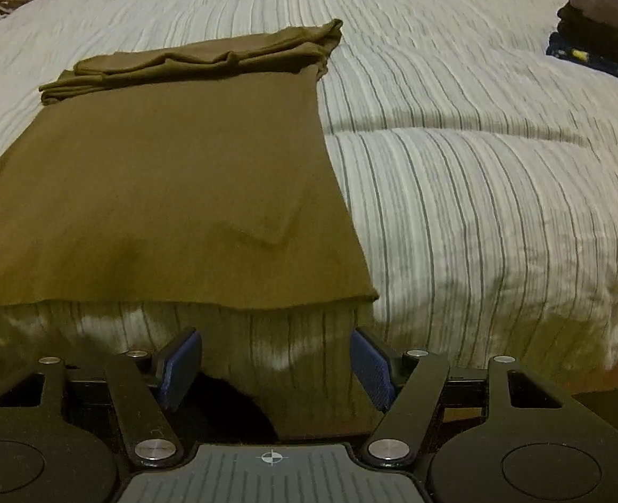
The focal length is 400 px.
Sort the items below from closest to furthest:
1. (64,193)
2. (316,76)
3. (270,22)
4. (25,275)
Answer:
(25,275) → (64,193) → (316,76) → (270,22)

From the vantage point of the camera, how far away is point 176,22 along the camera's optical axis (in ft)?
2.060

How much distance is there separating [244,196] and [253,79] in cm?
19.8

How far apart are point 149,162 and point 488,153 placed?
270 millimetres

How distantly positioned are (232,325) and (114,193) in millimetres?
138

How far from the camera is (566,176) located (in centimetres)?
27.8

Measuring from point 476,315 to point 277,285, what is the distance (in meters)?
0.133

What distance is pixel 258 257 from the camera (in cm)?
24.2

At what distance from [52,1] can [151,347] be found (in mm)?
1447

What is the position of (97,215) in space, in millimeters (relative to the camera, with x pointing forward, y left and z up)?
(259, 153, 26)

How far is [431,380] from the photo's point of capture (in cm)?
8.4

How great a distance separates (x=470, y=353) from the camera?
0.258 meters

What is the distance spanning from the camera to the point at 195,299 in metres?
0.229

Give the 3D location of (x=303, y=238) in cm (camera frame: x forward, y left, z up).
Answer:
(24.6, 0.4, 0.8)

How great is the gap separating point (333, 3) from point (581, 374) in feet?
2.276

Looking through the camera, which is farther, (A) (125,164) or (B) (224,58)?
(B) (224,58)

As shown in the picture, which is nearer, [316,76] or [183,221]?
[183,221]

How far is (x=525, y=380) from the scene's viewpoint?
7.5 centimetres

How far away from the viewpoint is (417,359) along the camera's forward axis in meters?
0.099

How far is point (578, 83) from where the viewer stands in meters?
0.399

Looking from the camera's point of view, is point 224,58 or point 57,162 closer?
point 57,162

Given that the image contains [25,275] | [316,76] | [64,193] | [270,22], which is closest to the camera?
[25,275]

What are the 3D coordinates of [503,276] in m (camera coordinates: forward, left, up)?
(0.241, -0.129, -0.017)
